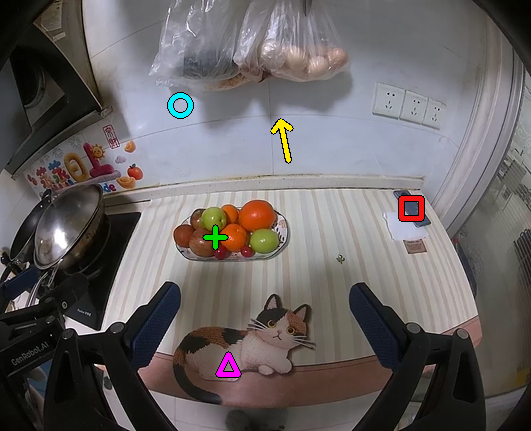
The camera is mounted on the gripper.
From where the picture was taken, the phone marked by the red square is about 20.6 inches away.
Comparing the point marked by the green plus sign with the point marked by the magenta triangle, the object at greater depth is the point marked by the green plus sign.
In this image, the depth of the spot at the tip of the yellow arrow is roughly 18.1 inches.
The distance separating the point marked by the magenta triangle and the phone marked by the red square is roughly 25.7 inches.
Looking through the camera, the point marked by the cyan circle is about 16.3 inches away.
